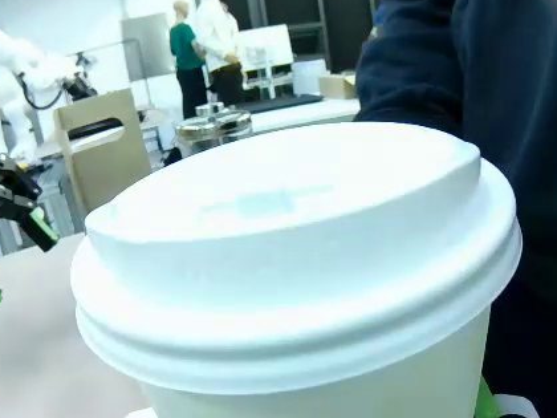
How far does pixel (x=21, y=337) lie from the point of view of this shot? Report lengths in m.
0.5 metres
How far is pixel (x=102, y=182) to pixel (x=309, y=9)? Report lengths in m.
6.7 metres
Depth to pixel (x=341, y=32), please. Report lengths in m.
6.8 metres
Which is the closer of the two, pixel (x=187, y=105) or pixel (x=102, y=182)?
pixel (x=102, y=182)
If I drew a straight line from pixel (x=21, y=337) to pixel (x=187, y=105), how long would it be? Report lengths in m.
4.3 metres
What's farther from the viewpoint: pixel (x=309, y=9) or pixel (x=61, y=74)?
pixel (x=309, y=9)
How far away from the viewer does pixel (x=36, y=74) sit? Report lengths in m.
1.9 metres
